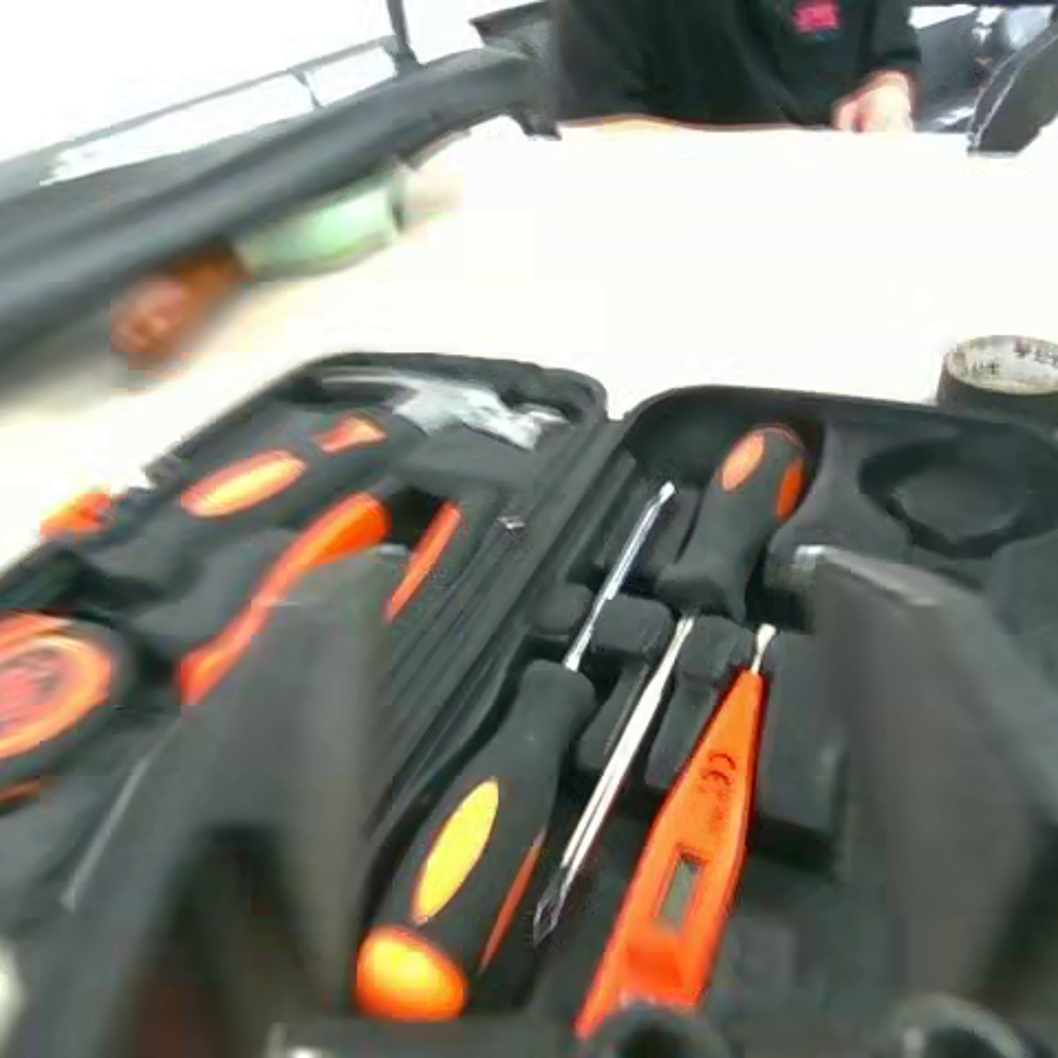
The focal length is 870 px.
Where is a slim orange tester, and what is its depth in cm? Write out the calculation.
Position in the image: (688, 871)
Opposite edges: (646, 846), (737, 881)
Size in the image = √((737 - 646)² + (881 - 846)²) = 97 px
Real size ≈ 1.8 cm
Distance = focal length × real size / size in the image = 870 × 1.8 / 97 = 16.1 cm
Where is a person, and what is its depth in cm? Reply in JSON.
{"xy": [732, 45], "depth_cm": 89.0}
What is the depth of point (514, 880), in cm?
17.0
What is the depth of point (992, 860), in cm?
7.6
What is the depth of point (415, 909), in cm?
16.2
